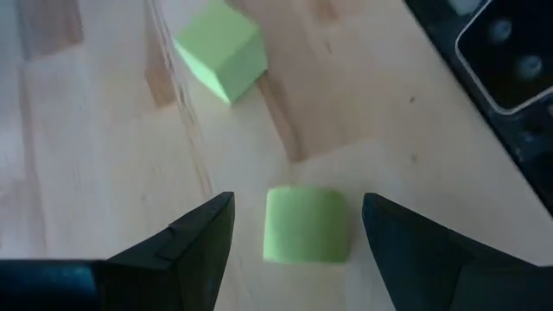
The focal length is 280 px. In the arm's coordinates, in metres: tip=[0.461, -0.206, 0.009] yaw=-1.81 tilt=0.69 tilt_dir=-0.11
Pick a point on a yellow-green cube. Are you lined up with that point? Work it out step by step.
Yellow-green cube: pixel (221, 50)
Where the gripper would land if it went straight down: (304, 207)
Offset right in the image ≈ -0.034 m
Offset up in the image ≈ 0.068 m
Image right, in the arm's axes = (cos(yaw), sin(yaw)) = (cos(-1.81), sin(-1.81)) = (-0.237, -0.972)
Image up, in the arm's axes = (-sin(yaw), cos(yaw)) = (0.972, -0.237)
Move = offset right × image right + offset up × image up = -0.034 × (-0.237, -0.972) + 0.068 × (0.972, -0.237) = (0.074, 0.017) m
Goal = tip + move = (0.461, -0.206) + (0.074, 0.017) = (0.535, -0.189) m
Length of the move = √(0.074² + 0.017²) = 0.076 m
Lined up (within 0.02 m)? 0.076 ≥ 0.02, so no
